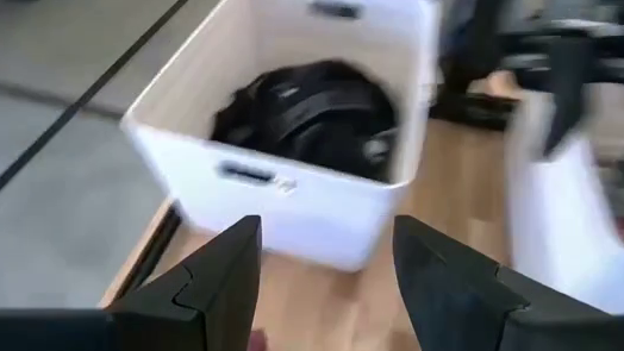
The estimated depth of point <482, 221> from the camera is 22.7 inches.
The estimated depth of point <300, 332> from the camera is 18.6 inches.
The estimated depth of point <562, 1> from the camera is 76.2 inches.
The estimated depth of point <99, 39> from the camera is 94.1 inches.
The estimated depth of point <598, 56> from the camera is 9.6 inches.
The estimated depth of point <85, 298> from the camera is 52.5 inches.
